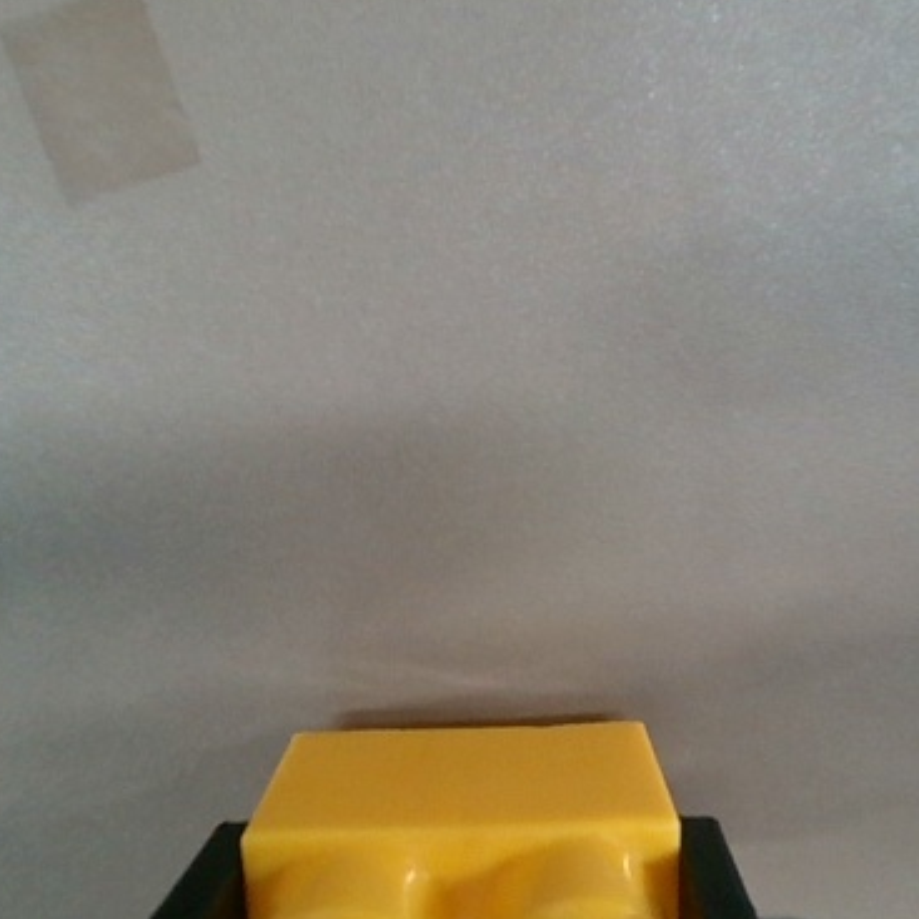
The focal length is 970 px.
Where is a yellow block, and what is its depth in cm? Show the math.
Location: (482, 872)
Edge pixels: (249, 908), (674, 898)
Apparent size = √((674 − 249)² + (908 − 898)²) = 425 px
Real size ≈ 6.0 cm
Distance from the camera = focal length × real size / apparent size = 970 × 6.0 / 425 = 13.7 cm
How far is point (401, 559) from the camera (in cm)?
17.3
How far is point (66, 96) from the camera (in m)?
0.157
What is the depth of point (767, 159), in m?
0.165
